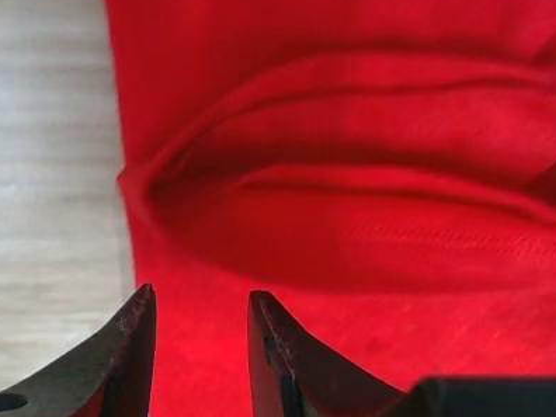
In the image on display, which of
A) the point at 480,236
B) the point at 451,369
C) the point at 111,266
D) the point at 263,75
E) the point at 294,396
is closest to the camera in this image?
the point at 294,396

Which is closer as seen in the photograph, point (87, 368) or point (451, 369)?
point (87, 368)

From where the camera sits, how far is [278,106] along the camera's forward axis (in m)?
0.135

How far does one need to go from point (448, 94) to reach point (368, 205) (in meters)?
0.033

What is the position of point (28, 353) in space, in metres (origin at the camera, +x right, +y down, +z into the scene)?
(-0.091, 0.053, 0.191)

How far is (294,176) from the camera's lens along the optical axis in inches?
5.60

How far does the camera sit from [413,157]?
0.144 meters

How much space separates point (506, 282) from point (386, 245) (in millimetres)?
40

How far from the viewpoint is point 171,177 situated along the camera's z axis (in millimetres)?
142

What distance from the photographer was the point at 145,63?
0.446 feet

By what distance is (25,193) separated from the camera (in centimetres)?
15.8

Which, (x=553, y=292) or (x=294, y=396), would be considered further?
(x=553, y=292)

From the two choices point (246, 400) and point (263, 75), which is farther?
point (246, 400)

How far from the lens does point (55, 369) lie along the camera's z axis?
3.35 inches

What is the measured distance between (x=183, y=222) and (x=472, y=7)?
0.086 metres

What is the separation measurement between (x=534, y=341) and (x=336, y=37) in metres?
0.135

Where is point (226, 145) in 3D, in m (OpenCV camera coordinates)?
(-0.013, -0.016, 0.139)

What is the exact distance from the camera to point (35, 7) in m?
0.133

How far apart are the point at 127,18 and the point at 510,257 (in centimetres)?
12.0

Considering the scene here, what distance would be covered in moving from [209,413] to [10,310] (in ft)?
0.260

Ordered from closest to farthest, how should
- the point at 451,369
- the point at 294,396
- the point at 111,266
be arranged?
the point at 294,396, the point at 111,266, the point at 451,369

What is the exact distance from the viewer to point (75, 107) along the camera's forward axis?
147 mm

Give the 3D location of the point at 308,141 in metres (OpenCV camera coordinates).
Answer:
(0.007, -0.017, 0.140)
